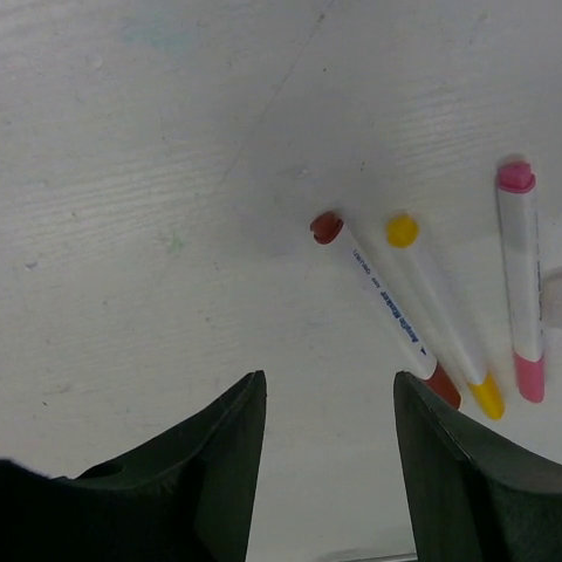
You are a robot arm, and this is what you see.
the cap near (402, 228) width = 1.2 cm
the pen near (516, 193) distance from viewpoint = 16.1 cm
